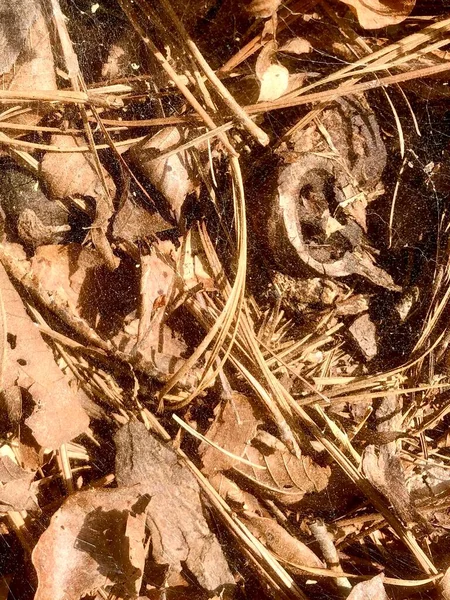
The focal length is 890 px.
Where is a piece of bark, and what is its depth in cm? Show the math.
Pixel: (170, 507)
Opposite edges: (124, 425), (218, 591)
Apparent span = sqrt((218 - 124)^2 + (591 - 425)^2) = 191 px
True span ≈ 6.0 cm
Depth = focal length * true span / apparent span = 890 * 6.0 / 191 = 28.0 cm
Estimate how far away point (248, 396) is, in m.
0.291
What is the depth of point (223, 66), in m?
0.283
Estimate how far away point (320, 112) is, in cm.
28.9
